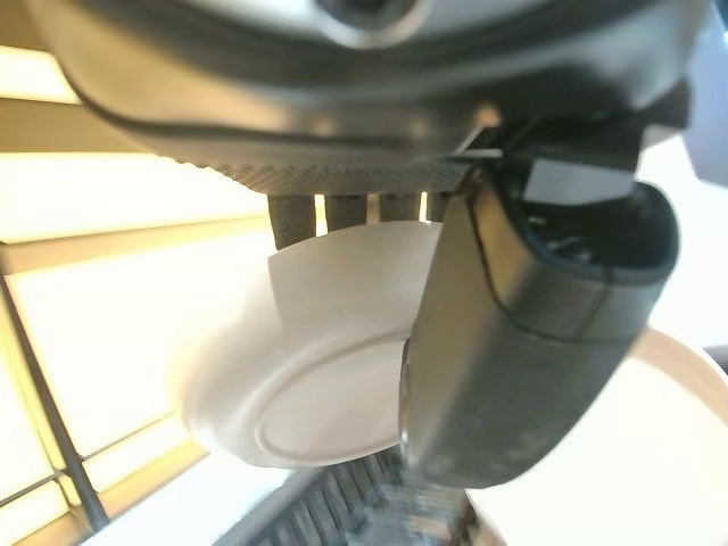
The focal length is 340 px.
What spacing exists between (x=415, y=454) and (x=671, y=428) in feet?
0.956

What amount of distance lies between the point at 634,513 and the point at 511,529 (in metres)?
0.100

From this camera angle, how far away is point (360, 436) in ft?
0.521

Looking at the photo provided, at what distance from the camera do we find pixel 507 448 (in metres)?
0.077

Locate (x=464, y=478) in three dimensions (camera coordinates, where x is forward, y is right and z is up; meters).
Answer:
(0.087, 0.021, -0.048)

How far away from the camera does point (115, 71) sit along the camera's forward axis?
47 mm

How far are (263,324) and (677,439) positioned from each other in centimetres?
32.2

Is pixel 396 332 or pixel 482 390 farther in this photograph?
pixel 396 332

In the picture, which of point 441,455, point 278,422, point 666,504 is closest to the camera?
point 441,455

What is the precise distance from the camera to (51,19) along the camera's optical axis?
0.133 ft

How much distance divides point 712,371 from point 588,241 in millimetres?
314

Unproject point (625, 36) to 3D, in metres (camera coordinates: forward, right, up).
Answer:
(0.044, 0.031, 0.032)

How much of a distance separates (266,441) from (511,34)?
0.426ft

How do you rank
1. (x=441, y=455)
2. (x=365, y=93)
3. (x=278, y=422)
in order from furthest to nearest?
1. (x=278, y=422)
2. (x=441, y=455)
3. (x=365, y=93)

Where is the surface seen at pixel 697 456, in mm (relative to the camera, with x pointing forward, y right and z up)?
(248, 229, -122)

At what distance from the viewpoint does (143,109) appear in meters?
0.051

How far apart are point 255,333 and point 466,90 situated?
0.084 m

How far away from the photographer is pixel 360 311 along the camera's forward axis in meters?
0.099

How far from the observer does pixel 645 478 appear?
26.6 cm

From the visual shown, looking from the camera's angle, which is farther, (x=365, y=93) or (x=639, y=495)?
(x=639, y=495)

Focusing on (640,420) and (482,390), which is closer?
(482,390)

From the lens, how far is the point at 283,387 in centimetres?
10.6

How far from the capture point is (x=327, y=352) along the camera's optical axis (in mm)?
101
